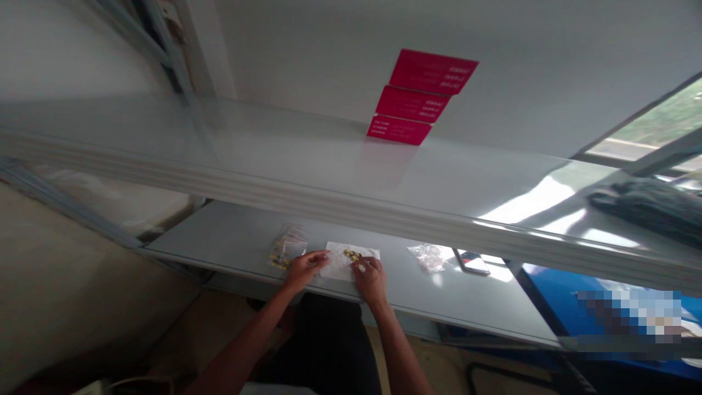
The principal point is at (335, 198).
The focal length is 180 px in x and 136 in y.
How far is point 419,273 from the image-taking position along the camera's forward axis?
1.748 ft

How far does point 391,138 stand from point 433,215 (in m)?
0.244

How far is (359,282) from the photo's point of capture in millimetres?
448

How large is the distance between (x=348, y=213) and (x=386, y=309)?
1.302 feet

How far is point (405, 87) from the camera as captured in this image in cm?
26.1

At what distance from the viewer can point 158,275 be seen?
2.041 feet

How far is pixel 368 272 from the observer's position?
440 millimetres

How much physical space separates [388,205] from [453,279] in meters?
0.581

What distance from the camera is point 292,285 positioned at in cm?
39.2

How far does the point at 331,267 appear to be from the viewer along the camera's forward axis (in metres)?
0.498

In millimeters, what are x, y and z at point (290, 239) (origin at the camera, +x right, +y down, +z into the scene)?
(-140, 171, 549)

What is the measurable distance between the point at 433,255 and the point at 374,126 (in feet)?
1.827

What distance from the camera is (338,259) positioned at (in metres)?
0.523

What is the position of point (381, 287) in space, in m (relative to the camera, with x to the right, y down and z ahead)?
(0.112, 0.286, 0.424)

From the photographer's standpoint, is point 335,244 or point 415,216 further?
point 335,244

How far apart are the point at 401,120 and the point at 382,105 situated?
0.047 m

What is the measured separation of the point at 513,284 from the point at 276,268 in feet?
2.384

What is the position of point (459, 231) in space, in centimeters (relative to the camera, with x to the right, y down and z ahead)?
(11.6, 4.1, 16.4)

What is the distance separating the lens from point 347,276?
48.4cm
